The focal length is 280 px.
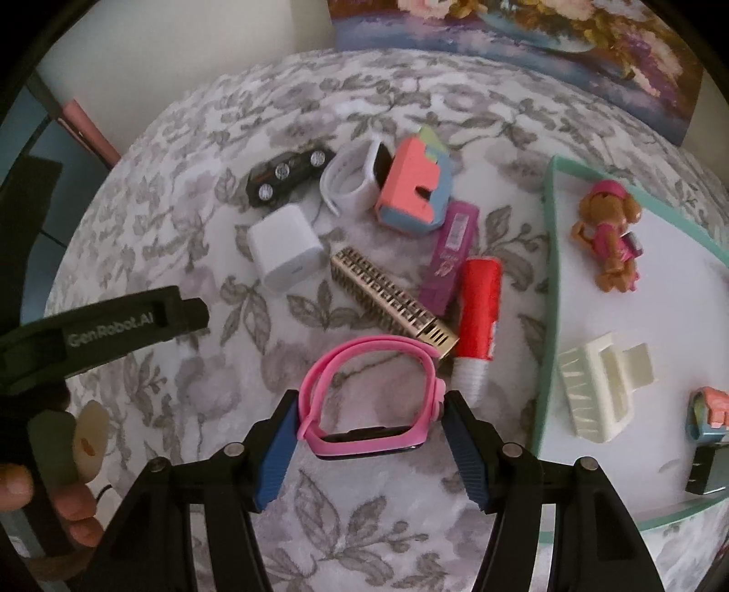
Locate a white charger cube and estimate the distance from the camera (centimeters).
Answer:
(285, 246), 15.0 centimeters

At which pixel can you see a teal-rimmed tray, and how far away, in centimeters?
(554, 273), 12.3 centimeters

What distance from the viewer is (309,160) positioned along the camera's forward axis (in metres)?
0.168

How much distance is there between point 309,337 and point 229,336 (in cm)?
5.8

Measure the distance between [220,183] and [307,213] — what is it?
0.120 metres

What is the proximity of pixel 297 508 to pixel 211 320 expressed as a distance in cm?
13.6

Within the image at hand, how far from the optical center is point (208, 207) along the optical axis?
21.4cm

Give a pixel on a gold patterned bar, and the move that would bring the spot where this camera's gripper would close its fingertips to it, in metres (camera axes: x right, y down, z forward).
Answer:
[391,300], offset (0.010, -0.047, 0.010)

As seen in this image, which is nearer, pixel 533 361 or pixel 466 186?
pixel 533 361

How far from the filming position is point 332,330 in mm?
159

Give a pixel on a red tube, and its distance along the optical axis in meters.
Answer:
(479,313), 0.126 meters

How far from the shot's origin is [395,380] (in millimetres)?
145

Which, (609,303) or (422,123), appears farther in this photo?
(422,123)

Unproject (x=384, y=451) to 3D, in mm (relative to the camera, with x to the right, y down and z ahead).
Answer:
(6, 50, 100)

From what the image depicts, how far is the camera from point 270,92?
0.277 meters

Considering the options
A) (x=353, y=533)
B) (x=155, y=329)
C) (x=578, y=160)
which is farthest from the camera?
(x=578, y=160)

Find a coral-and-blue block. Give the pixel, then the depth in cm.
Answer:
(417, 186), 15.1 cm

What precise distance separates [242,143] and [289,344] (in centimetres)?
23.8

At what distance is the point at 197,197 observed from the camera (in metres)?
0.223

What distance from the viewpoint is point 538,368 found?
13.2 cm

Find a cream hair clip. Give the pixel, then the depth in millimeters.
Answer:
(601, 387), 94 millimeters

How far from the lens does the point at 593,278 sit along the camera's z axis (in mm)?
135

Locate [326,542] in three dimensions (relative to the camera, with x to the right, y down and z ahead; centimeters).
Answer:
(-2.4, 12.7, 12.2)
